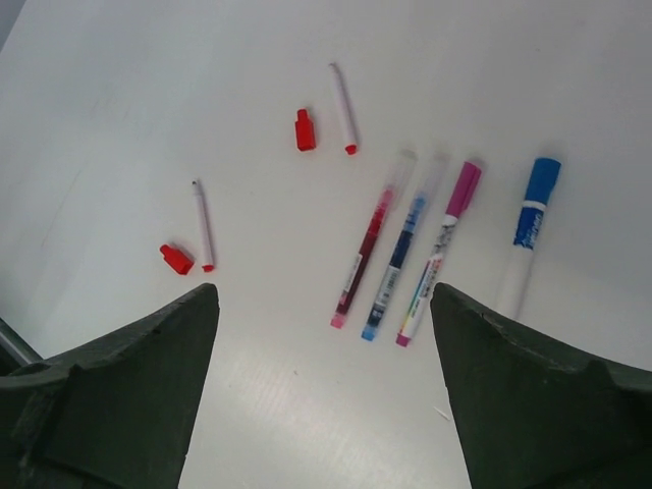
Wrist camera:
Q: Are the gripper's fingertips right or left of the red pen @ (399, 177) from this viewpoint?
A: Left
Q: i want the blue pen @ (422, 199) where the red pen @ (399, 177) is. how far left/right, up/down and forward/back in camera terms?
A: Left 0.6 in; up 0.7 in; forward 0.5 in
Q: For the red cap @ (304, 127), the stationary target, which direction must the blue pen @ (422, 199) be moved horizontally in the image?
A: Left
